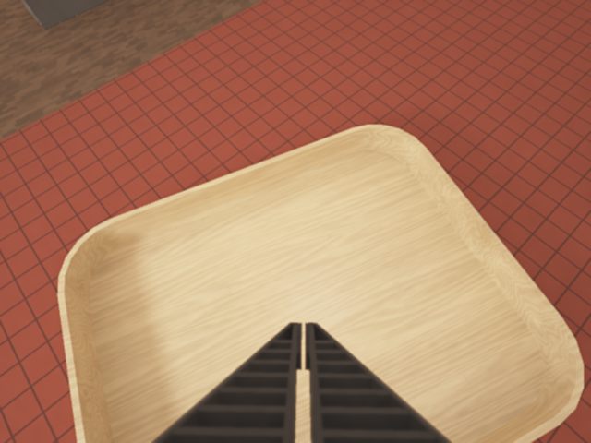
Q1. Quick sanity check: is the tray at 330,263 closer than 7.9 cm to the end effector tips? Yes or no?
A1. No.

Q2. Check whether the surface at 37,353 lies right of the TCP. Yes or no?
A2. No.

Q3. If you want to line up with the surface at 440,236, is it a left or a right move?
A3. Right.

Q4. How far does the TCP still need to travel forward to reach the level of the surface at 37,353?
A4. About 6.6 cm.

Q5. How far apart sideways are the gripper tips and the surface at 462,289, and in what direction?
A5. 10.7 cm to the right.

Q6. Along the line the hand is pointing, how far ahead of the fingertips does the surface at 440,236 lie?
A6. About 11.2 cm.

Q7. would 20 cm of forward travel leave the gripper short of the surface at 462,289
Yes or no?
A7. No.

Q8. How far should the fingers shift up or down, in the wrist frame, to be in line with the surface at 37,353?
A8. 5.2 cm down.

